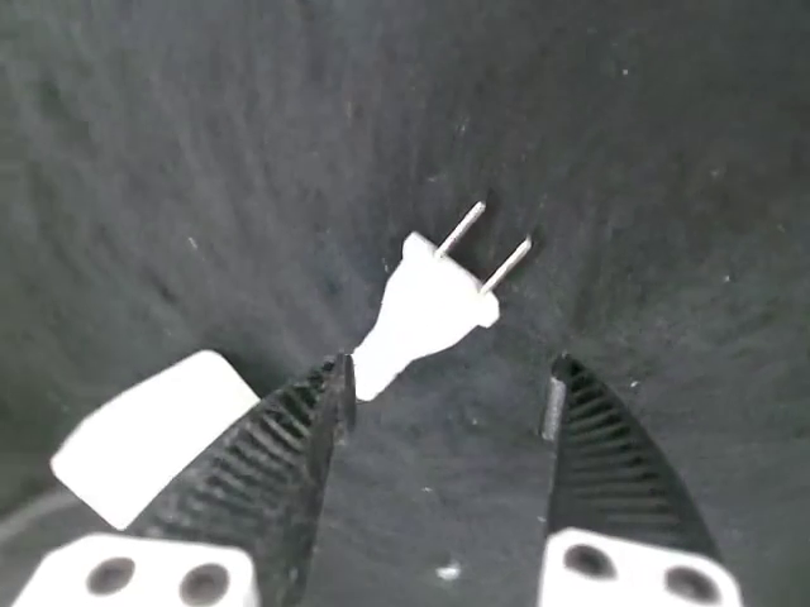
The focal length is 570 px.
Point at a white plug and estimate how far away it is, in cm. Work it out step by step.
Position in the image: (434, 302)
Edge pixels: (386, 284), (475, 326)
Apparent span = √((475 − 386)² + (326 − 284)²) = 98 px
Real span ≈ 2.3 cm
Distance = focal length × real span ÷ apparent span = 570 × 2.3 ÷ 98 = 13.4 cm
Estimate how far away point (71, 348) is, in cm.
14.5
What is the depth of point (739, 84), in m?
0.108
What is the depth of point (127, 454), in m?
0.147
